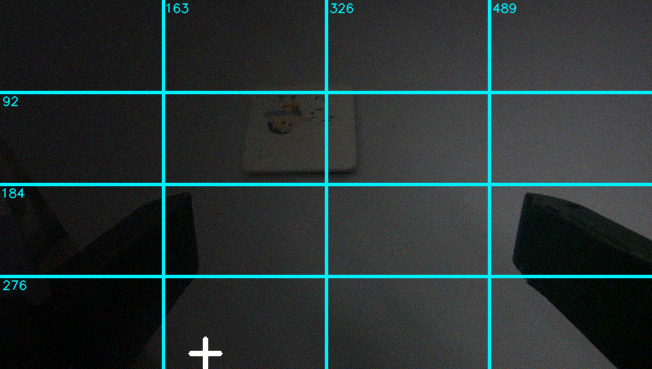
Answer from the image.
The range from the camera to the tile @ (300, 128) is 0.18 metres.
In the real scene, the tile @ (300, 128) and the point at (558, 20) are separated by 0.19 metres, point to point.
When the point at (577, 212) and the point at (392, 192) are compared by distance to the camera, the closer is the point at (577, 212).
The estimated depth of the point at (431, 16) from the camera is 0.23 metres.
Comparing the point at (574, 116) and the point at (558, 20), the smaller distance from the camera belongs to the point at (574, 116).
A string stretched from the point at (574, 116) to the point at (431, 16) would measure 0.11 metres.
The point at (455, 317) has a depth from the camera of 0.13 metres.
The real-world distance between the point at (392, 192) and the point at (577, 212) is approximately 0.09 metres.
